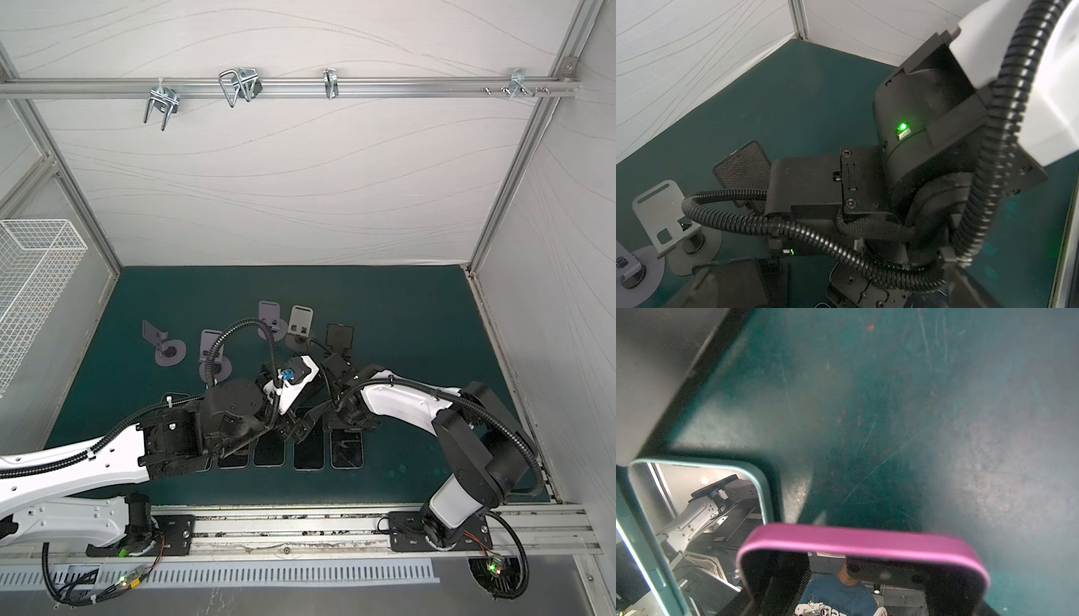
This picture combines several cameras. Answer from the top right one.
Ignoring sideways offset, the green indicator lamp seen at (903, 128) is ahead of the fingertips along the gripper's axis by 0.06 m.
